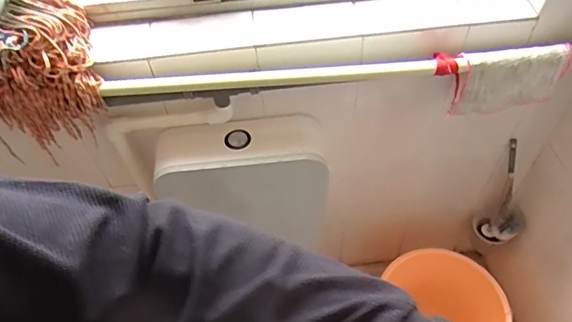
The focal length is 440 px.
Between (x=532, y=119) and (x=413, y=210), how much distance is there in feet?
1.393

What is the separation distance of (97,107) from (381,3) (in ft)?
1.945

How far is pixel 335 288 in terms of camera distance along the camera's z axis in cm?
24.9

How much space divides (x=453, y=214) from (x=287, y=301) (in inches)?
49.11

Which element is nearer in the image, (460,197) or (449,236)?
(460,197)

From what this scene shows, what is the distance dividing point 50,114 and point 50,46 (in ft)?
0.447

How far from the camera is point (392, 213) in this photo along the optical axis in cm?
139.0

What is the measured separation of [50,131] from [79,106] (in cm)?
10.9

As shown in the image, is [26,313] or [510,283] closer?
[26,313]

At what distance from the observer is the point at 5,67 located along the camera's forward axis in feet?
2.421

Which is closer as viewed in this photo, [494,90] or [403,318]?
[403,318]

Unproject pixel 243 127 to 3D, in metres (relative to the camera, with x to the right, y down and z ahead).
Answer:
(-0.092, -0.072, 0.952)

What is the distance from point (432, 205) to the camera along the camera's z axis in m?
1.349

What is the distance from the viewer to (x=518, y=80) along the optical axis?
840mm

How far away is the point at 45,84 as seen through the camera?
77.8 cm

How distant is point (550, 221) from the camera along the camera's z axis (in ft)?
3.829

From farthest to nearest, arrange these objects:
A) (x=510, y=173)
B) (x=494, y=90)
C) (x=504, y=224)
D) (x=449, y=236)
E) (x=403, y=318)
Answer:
(x=449, y=236) → (x=504, y=224) → (x=510, y=173) → (x=494, y=90) → (x=403, y=318)

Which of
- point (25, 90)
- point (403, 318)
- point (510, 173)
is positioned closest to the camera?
point (403, 318)

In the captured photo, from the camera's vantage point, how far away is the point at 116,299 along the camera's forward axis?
236 millimetres

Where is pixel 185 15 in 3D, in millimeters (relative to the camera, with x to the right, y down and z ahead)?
(-204, -295, 892)

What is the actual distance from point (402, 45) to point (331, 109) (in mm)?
219

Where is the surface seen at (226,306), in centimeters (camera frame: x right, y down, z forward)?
(-3.3, 8.1, 24.3)

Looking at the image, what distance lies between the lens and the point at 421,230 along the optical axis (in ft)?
4.758
